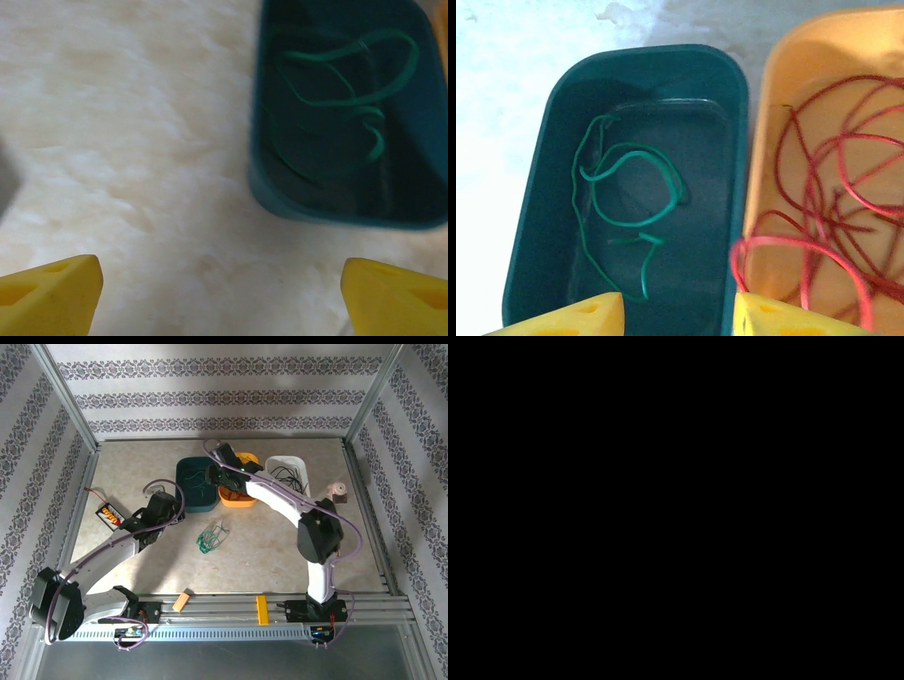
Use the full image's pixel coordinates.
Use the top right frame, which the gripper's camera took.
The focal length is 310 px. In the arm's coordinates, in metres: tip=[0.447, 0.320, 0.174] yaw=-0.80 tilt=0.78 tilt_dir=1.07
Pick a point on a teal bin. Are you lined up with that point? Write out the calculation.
Teal bin: pixel (528, 259)
Spot straight below the gripper: (736, 292)
Gap right in the image ≈ -0.146 m
Gap up in the image ≈ 0.025 m
Image right, in the arm's axes = (cos(yaw), sin(yaw)) = (cos(-0.80), sin(-0.80)) = (0.697, -0.717)
Image up, in the arm's axes = (-sin(yaw), cos(yaw)) = (0.717, 0.697)
Move = gap right * image right + gap up * image up = -0.146 * (0.697, -0.717) + 0.025 * (0.717, 0.697) = (-0.084, 0.122) m
New position = tip + move = (0.447, 0.320) + (-0.084, 0.122) = (0.363, 0.442) m
Distance to move = sqrt((-0.084)^2 + 0.122^2) = 0.148 m
Lined up (within 0.02 m)? 0.148 >= 0.02, so no
